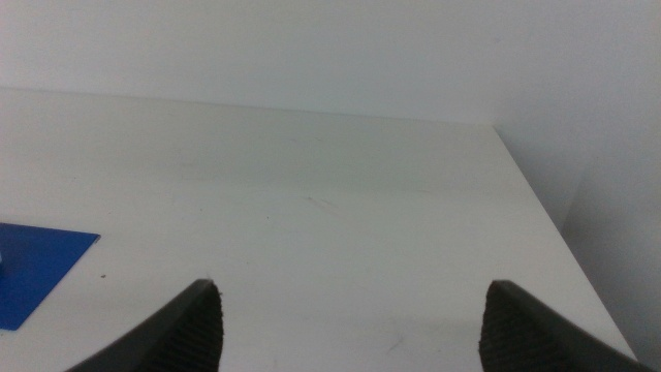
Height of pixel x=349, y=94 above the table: 3.4 cm.
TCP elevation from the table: 15.1 cm.
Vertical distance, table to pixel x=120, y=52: 6.9 cm.
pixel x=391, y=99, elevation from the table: 3.0 cm.
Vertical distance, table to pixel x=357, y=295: 0.0 cm.
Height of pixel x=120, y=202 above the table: 0.0 cm.
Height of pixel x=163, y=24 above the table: 10.9 cm.
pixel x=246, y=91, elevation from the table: 2.8 cm.
